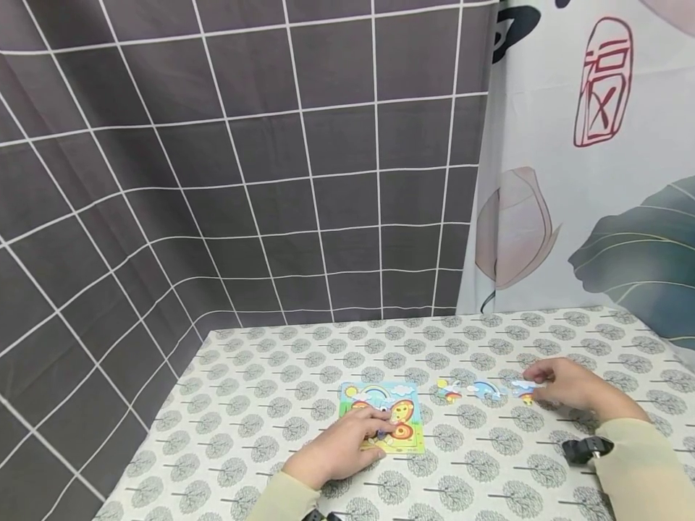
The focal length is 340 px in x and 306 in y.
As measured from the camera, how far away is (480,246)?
750 mm

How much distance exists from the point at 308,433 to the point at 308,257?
1.248 feet

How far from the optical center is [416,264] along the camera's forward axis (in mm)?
758

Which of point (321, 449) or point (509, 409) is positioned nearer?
point (321, 449)

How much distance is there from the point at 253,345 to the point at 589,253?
77.2 cm

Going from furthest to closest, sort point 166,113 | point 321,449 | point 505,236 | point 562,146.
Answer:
point 505,236, point 562,146, point 166,113, point 321,449

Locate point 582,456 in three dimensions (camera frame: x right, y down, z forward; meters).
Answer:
(0.327, 0.305, 0.490)

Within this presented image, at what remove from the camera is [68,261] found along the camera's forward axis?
1.658 feet

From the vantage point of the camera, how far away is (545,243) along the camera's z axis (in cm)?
70.5

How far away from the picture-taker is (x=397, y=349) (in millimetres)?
764

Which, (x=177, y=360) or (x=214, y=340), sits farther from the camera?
(x=214, y=340)

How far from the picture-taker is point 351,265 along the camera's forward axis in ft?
2.487

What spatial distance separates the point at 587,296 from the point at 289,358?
26.93 inches

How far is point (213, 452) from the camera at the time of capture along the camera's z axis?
586 millimetres

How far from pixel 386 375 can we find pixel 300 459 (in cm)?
27.3

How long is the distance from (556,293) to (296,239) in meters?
0.593

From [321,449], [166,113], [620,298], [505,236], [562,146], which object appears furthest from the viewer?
[620,298]

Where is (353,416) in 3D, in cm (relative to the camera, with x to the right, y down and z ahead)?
(0.9, 28.3, 55.5)

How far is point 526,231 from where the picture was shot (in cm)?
68.7

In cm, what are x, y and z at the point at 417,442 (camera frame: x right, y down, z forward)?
(11.5, 33.6, 56.9)

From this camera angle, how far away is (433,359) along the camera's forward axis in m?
0.725

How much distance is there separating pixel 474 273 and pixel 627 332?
0.323 metres

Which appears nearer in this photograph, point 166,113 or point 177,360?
point 166,113
